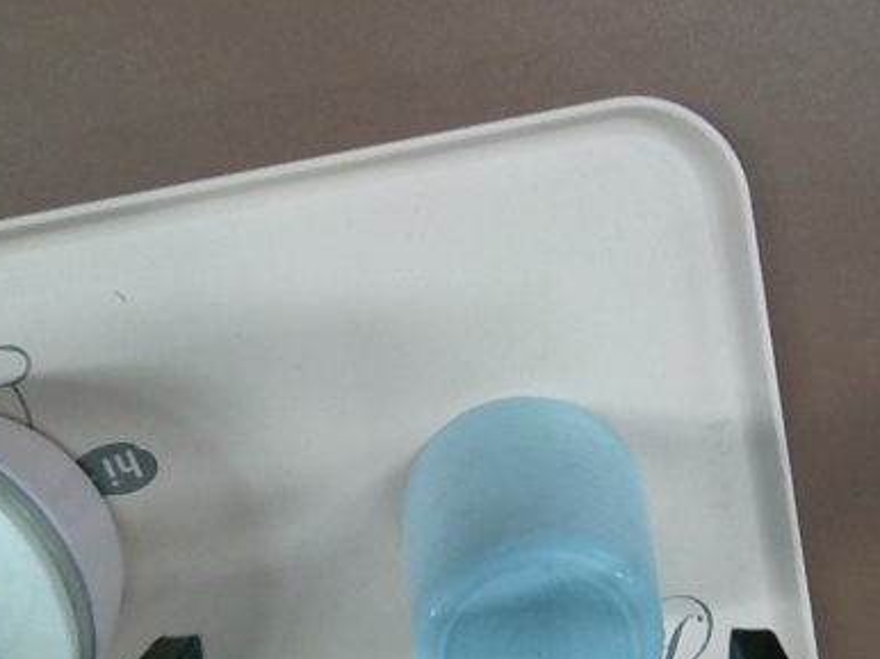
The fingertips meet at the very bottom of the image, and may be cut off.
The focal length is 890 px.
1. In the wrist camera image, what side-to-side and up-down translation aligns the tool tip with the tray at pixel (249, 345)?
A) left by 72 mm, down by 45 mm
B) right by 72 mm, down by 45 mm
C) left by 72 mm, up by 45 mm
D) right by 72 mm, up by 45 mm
C
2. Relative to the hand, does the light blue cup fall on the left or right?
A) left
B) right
B
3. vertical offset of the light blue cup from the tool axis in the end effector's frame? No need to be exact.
Up by 12 mm
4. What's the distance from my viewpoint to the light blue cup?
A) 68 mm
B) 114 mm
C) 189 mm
C
